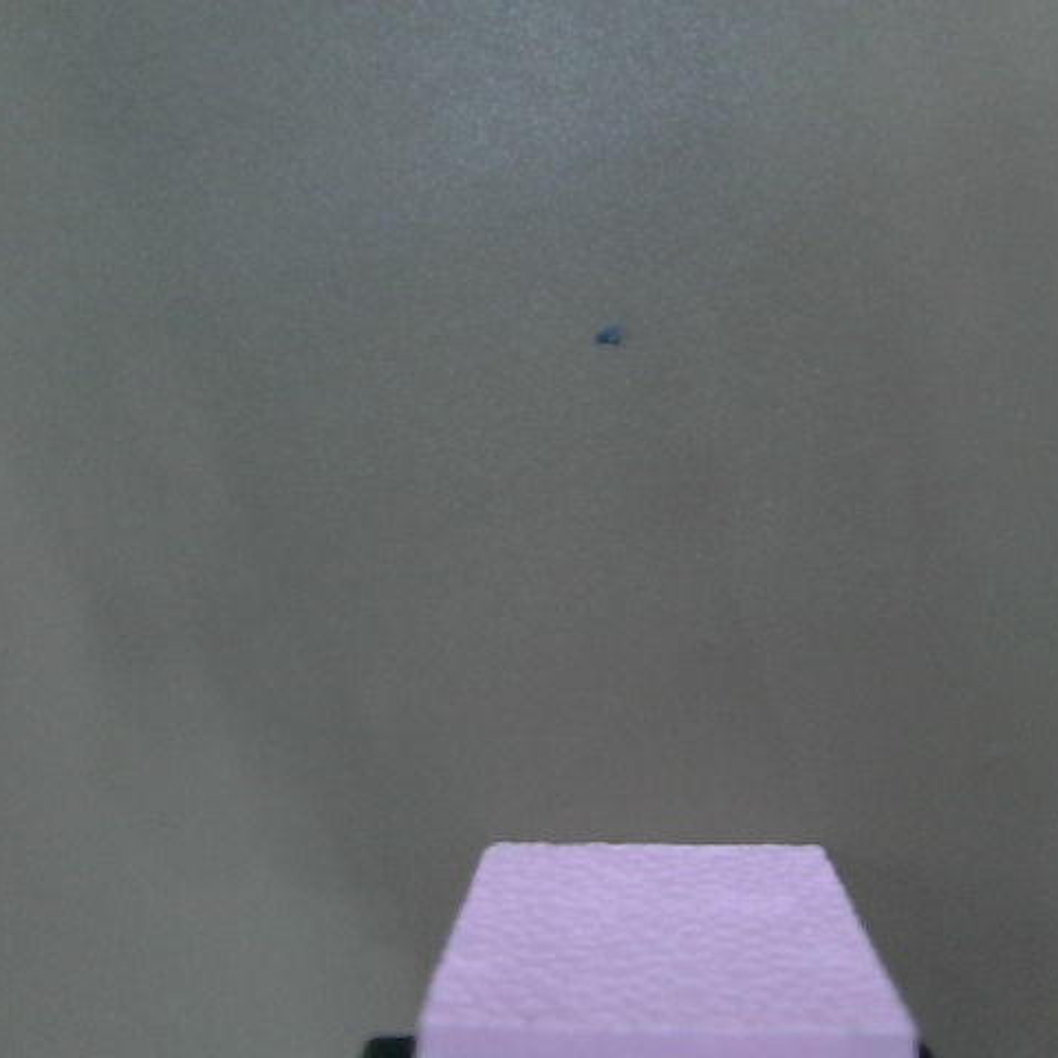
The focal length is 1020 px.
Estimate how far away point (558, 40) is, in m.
0.179
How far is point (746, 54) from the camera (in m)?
0.178
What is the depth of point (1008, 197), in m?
0.176
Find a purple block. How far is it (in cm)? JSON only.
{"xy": [587, 948], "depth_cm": 14.2}
